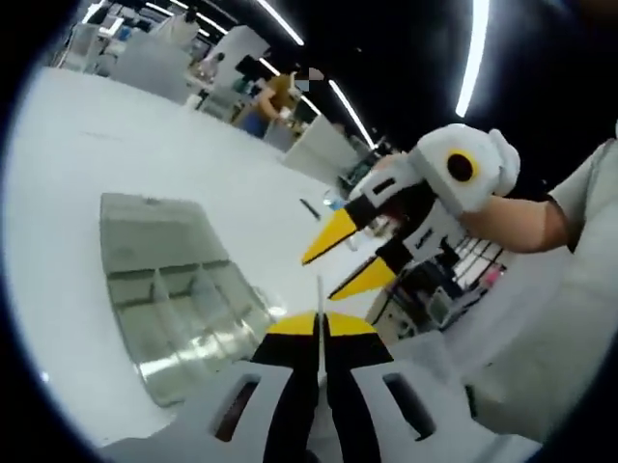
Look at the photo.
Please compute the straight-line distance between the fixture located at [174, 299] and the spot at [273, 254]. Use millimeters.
234 mm
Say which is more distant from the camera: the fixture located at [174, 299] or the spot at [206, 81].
the spot at [206, 81]
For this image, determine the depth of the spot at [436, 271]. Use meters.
2.629 m
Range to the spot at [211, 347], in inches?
6.6 in
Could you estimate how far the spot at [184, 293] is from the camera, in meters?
0.195 m
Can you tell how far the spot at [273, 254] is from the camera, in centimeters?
39.9 cm
